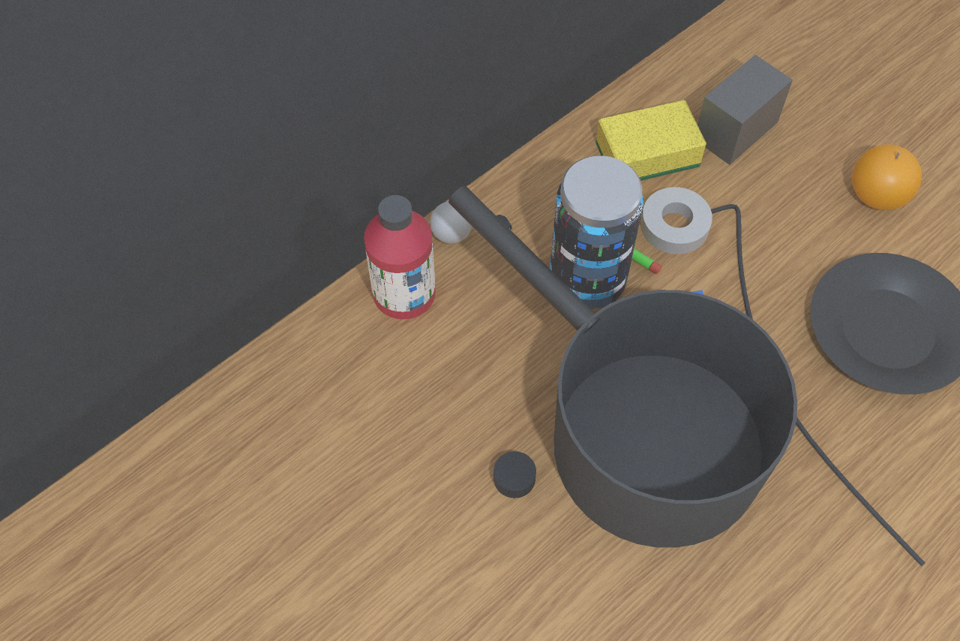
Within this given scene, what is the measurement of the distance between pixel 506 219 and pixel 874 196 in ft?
1.23

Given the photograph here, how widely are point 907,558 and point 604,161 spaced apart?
0.44m

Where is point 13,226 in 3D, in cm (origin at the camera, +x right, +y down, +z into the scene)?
(-48.8, -9.9, 118.9)

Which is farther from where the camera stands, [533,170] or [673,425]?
[533,170]

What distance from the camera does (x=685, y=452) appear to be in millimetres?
1044

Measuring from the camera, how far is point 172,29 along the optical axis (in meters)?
1.16

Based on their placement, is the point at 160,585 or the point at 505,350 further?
the point at 505,350

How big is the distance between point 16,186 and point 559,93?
933mm

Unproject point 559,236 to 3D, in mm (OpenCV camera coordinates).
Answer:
(73, -77, 1050)

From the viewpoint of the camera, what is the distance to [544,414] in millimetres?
1068

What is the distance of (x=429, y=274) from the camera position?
1.08 m

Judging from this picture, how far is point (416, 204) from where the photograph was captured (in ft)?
5.74

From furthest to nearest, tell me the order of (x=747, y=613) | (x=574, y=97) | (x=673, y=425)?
1. (x=574, y=97)
2. (x=673, y=425)
3. (x=747, y=613)

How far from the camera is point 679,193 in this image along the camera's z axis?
117.3cm

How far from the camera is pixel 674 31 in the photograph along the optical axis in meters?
1.97

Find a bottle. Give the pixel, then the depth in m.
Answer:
(400, 260), 1.032 m

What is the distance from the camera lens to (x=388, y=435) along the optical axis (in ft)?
3.47

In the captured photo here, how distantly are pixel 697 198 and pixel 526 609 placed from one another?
18.12 inches

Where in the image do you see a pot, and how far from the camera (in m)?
[658,403], 1.069 m
